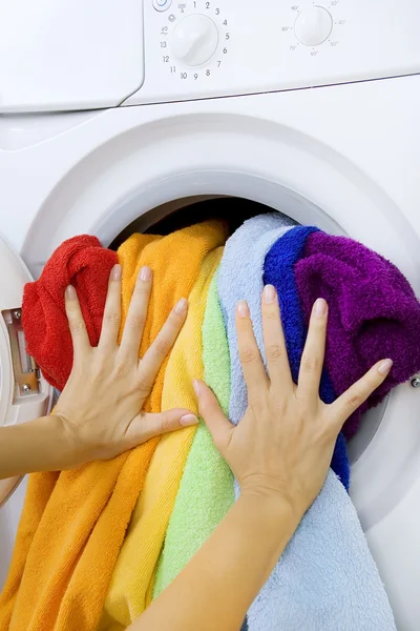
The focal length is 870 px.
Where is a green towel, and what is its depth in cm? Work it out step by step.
Pixel: (201, 463)
Opposite edges: (156, 595), (216, 273)
Span in the image = √((216 - 156)² + (595 - 273)²) = 328 px
Actual span ≈ 27.6 cm
Depth = focal length × actual span / span in the image = 870 × 27.6 / 328 = 73.2 cm
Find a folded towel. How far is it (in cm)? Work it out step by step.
Pixel: (332, 520)
Opposite edges: (237, 232), (335, 630)
Span in the image = √((335 - 237)² + (630 - 232)²) = 410 px
Actual span ≈ 33.3 cm
Depth = focal length × actual span / span in the image = 870 × 33.3 / 410 = 70.7 cm
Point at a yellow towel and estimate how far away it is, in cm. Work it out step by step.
Pixel: (162, 468)
Opposite edges: (118, 629), (215, 250)
Span in the image = √((215 - 118)² + (629 - 250)²) = 391 px
Actual span ≈ 33.7 cm
Depth = focal length × actual span / span in the image = 870 × 33.7 / 391 = 75.0 cm
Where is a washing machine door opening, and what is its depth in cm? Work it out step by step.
Pixel: (233, 220)
Opposite edges: (179, 199), (378, 426)
Span in the image = √((378 - 179)² + (426 - 199)²) = 302 px
Actual span ≈ 32.8 cm
Depth = focal length × actual span / span in the image = 870 × 32.8 / 302 = 94.5 cm
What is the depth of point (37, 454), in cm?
73.6
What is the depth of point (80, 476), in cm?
79.0
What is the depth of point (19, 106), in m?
0.797
